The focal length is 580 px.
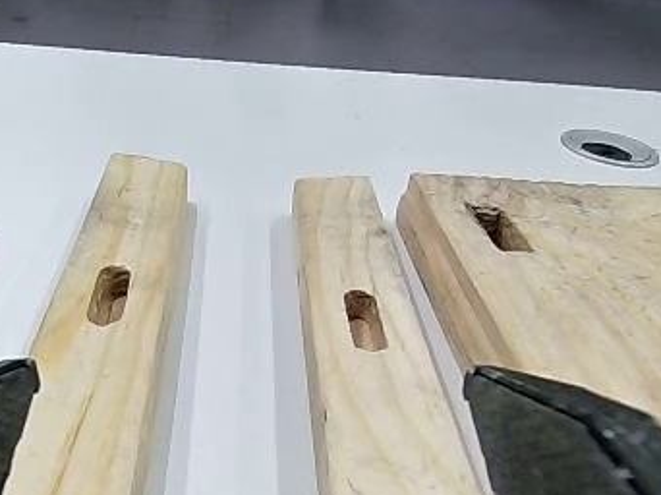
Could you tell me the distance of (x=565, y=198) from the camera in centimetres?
27.9

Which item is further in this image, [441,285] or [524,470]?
[441,285]

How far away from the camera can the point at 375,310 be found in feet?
0.63

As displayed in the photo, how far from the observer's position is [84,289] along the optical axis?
0.574 ft

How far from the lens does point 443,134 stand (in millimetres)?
406

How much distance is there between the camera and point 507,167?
37.6cm

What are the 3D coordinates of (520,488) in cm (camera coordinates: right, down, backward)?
(2.6, 3.2, -7.8)

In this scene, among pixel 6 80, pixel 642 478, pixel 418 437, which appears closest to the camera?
pixel 642 478

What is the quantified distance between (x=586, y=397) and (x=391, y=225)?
0.731 ft

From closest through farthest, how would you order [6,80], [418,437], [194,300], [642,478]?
[642,478] < [418,437] < [194,300] < [6,80]

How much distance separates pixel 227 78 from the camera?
448 mm

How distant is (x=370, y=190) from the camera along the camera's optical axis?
0.27 m

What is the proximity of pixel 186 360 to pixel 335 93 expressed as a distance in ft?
0.98

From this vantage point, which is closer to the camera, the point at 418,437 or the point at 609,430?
the point at 609,430

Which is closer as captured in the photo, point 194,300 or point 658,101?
point 194,300

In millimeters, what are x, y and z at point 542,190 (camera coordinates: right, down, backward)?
(94, -24, -285)

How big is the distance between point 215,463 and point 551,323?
114 mm

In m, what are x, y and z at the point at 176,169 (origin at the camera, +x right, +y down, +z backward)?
(-0.069, -0.034, -0.265)

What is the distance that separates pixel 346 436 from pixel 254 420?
0.132 feet

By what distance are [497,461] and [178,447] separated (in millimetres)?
101

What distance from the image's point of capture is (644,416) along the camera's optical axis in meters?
0.07

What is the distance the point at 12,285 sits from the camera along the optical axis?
212 millimetres

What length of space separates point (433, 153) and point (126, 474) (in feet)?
0.98
